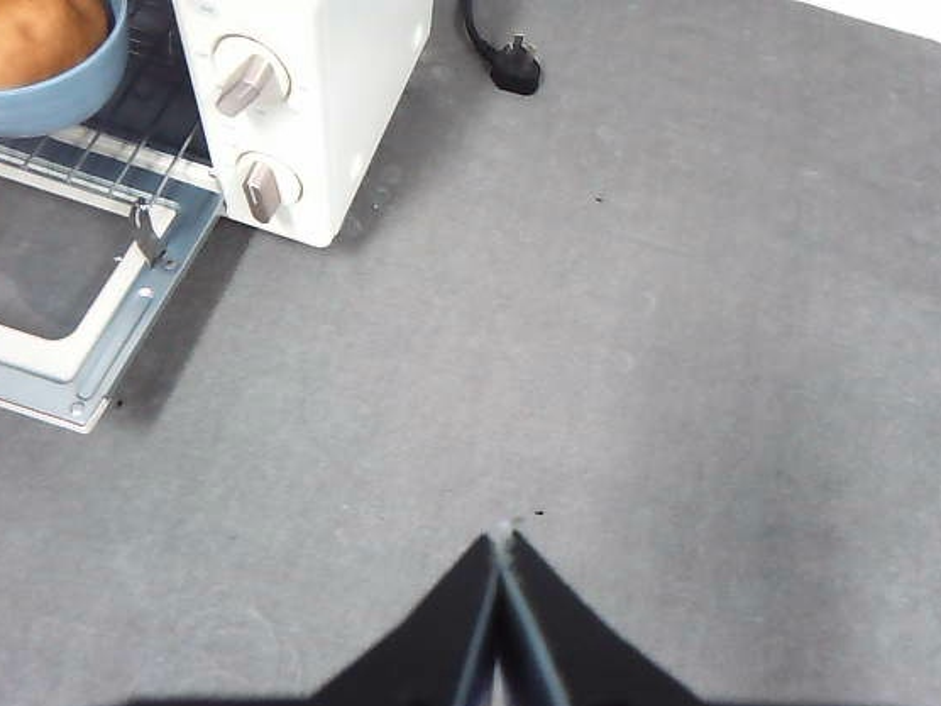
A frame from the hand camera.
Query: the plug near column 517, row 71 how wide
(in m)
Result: 0.036 m
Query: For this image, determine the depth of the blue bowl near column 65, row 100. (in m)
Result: 0.367 m
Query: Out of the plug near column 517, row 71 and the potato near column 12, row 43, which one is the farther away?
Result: the plug
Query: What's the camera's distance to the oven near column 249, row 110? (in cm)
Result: 37.7 cm
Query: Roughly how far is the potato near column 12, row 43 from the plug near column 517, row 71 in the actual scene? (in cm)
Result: 34.1 cm
